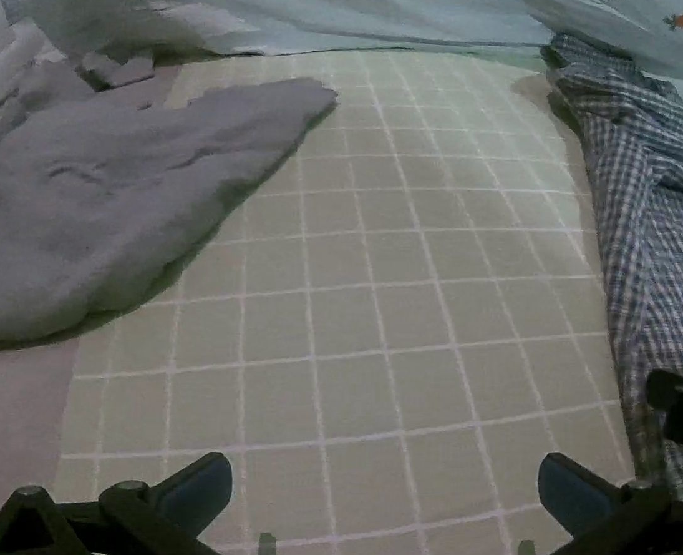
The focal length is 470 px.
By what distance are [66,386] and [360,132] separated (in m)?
0.30

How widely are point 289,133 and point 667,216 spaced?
33.5cm

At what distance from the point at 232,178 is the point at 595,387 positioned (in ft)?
0.88

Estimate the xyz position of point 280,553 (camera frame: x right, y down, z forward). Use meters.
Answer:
(-0.028, 0.115, 0.170)

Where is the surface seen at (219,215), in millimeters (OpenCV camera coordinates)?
(-83, -43, 306)

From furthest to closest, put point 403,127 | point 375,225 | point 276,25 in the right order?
point 276,25 → point 403,127 → point 375,225

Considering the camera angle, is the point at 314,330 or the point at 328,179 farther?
the point at 328,179

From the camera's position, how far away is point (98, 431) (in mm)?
205

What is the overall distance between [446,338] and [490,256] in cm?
7.7

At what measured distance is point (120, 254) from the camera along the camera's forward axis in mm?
254

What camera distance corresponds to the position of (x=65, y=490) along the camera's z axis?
182mm

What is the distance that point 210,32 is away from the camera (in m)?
0.50

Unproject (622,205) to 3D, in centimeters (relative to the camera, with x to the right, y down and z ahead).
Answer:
(20.8, -6.1, 30.0)

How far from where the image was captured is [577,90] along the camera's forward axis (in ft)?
1.31

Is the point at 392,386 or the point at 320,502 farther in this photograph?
the point at 392,386

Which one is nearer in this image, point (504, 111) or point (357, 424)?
point (357, 424)

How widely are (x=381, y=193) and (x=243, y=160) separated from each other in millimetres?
104

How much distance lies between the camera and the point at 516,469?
195 mm

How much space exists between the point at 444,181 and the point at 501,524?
25.1cm

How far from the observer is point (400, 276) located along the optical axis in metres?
0.28

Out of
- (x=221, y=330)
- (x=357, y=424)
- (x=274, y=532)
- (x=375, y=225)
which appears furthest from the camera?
(x=375, y=225)

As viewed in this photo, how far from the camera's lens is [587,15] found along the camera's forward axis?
1.601ft

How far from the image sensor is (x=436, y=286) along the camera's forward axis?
0.27 meters
